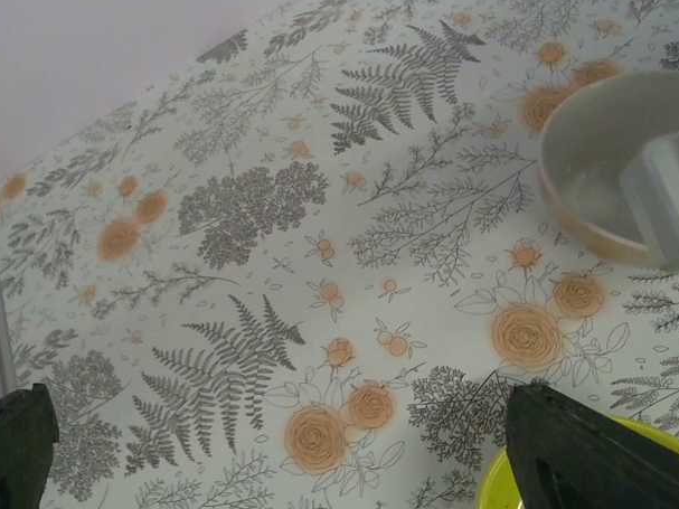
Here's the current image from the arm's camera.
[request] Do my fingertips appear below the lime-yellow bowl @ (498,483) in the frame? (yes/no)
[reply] No
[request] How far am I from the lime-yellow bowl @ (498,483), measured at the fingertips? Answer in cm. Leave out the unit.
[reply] 19.6
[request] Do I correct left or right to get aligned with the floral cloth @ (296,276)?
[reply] right
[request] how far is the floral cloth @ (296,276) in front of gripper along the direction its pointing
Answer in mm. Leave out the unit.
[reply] 244
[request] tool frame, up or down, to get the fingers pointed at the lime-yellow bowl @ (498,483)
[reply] down
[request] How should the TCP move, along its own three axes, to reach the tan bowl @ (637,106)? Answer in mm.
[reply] right by 214, up by 23, forward by 222
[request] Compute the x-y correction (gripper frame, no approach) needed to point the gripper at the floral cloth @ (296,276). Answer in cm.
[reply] right by 1.6, down by 10.6
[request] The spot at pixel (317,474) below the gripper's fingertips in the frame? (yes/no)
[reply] Yes
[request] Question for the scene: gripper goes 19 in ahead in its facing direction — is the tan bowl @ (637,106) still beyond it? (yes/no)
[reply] No
